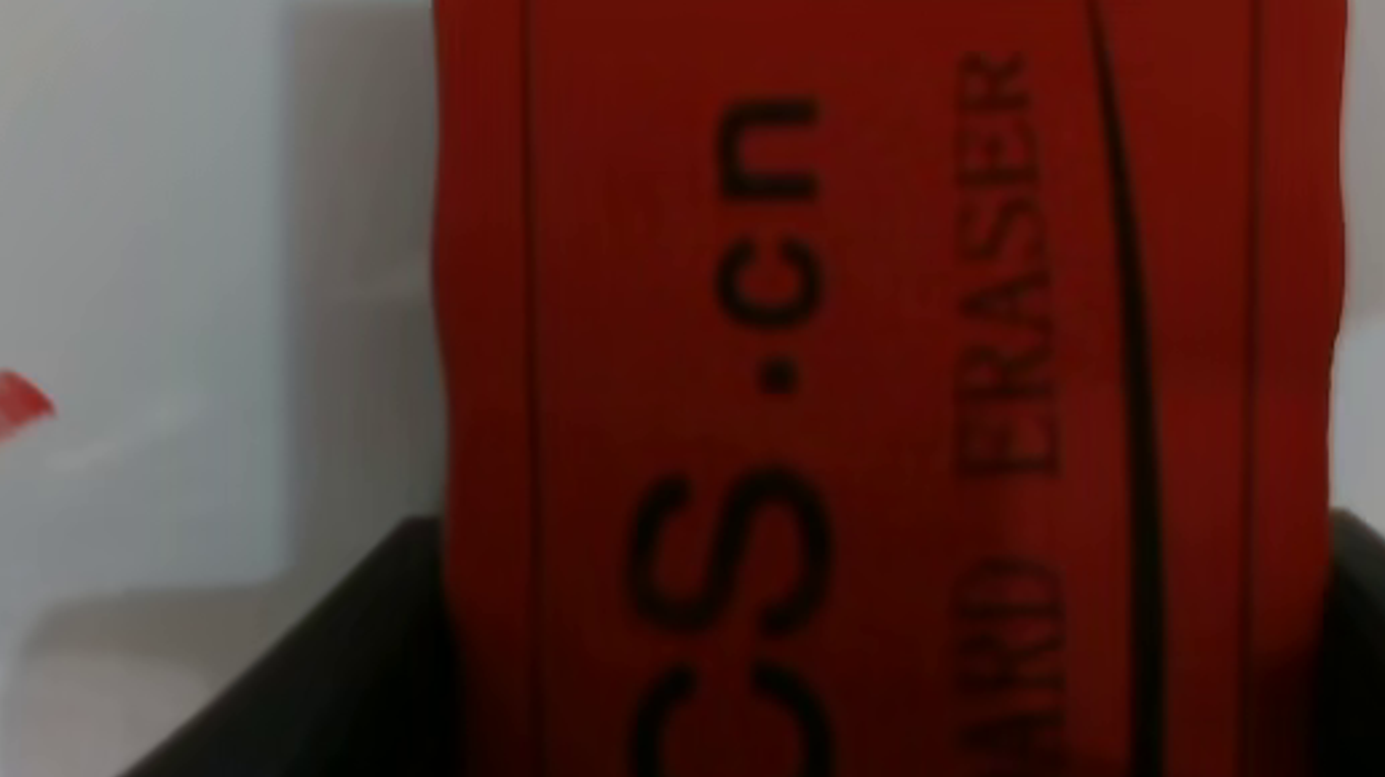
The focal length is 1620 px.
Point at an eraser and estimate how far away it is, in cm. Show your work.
Pixel: (893, 312)
Edges: (440, 330), (1335, 330)
Span in pixels = 1335 - 440 = 895 px
Actual span ≈ 5.0 cm
Distance from the camera = focal length × actual span / span in pixels = 1620 × 5.0 / 895 = 9.1 cm
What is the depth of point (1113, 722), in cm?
9.2
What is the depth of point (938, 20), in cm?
8.8
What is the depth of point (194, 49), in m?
0.112
